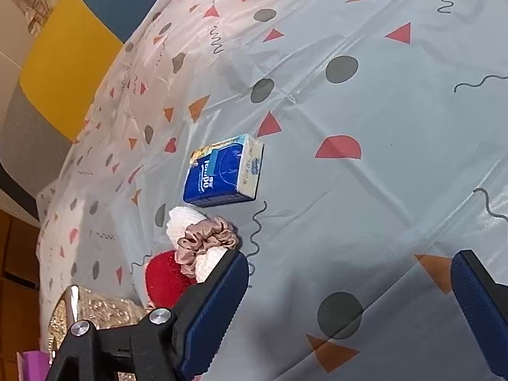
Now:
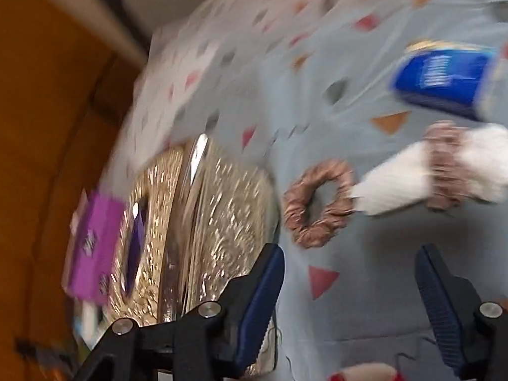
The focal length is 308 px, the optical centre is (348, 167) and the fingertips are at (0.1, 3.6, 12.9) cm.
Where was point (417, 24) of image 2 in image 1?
[197, 135]
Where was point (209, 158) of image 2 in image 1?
[82, 300]
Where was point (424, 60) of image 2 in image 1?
[197, 170]
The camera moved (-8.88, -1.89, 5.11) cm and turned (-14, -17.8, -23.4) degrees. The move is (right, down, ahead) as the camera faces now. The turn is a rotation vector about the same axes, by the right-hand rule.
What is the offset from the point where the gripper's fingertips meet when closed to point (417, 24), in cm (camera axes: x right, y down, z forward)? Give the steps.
In image 1: (197, 135)
Lens distortion: too large to triangulate
Depth by eye ~ 25.8 cm
Right of the camera ~ 6.3 cm
Down from the camera ~ -13.2 cm
Offset = (right, down, depth) - fingertips = (6.3, -13.2, 25.8) - (0.1, 3.6, 12.9) = (6.2, -16.8, 12.9) cm
Between the fingers? no
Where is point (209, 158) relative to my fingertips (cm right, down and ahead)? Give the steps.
In image 1: (82, 300)
Lens distortion: too large to triangulate
Depth by eye ~ 21.2 cm
Right of the camera ~ -10.4 cm
Down from the camera ~ -0.7 cm
Offset = (right, down, depth) - fingertips = (-10.4, -0.7, 21.2) - (0.1, 3.6, 12.9) = (-10.5, -4.3, 8.3) cm
Between the fingers? no
